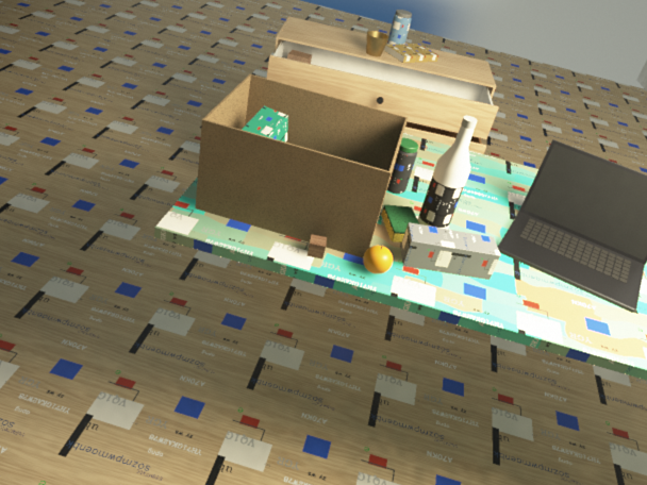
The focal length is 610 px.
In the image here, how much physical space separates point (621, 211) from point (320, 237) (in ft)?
2.563

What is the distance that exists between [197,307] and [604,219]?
1.326 metres

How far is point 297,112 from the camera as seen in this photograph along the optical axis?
1.504 meters

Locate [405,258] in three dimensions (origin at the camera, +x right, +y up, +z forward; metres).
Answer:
(0.180, -0.036, 1.326)

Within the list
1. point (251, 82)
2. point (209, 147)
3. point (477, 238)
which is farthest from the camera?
point (251, 82)

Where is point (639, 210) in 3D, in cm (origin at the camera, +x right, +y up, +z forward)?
(77.8, 8.0, 149.8)

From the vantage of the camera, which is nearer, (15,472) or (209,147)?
(209,147)

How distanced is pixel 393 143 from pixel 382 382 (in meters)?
0.876

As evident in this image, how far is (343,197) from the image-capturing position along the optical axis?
1.262 m

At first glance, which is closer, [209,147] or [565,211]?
[209,147]

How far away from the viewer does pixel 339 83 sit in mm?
2254

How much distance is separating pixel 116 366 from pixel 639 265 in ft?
4.900

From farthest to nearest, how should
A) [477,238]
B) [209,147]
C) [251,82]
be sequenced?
[251,82] > [477,238] > [209,147]

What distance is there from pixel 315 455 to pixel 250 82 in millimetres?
1044

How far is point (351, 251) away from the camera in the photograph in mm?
1332

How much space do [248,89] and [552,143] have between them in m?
0.782

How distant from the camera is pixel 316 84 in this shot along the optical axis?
2266 millimetres

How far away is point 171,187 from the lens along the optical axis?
2.699 meters

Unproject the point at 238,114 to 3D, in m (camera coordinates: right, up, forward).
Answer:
(-0.206, 0.312, 1.475)

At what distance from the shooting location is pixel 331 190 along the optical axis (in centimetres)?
126.0

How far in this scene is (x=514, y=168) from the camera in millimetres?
1854

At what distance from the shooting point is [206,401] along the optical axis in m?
1.813

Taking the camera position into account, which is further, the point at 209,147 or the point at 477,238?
the point at 477,238
